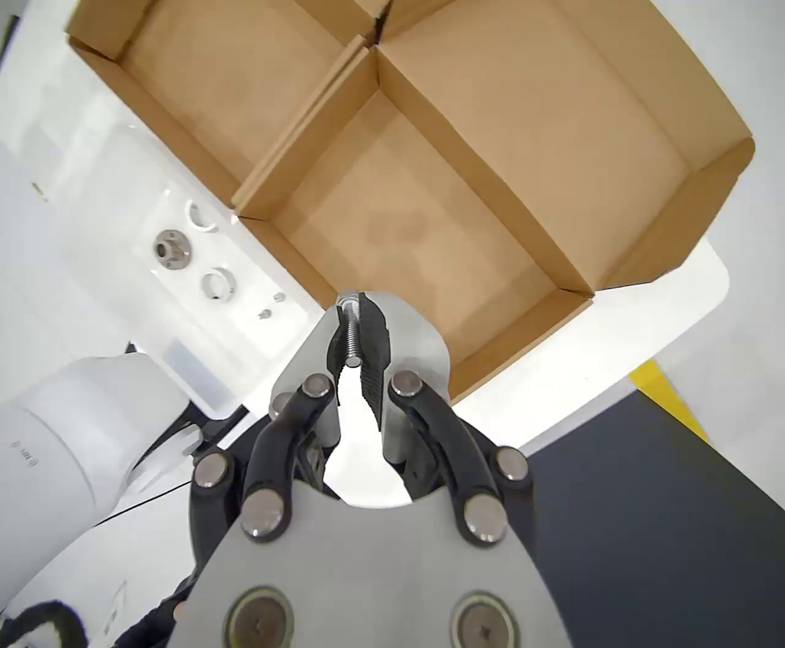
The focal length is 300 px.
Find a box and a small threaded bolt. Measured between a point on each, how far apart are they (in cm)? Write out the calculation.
Box: pixel (497, 162), depth ≈ 26.2 cm
Small threaded bolt: pixel (350, 304), depth ≈ 12.6 cm
Offset across the image ≈ 18.0 cm
Depth offset = 26.2 - 12.6 = 13.6 cm
Straight-line distance = √(offset across the image² + depth offset²) = √(18.0² + 13.6²) = 22.6 cm
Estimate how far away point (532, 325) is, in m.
0.315
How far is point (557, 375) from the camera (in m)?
0.358
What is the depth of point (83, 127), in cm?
39.3
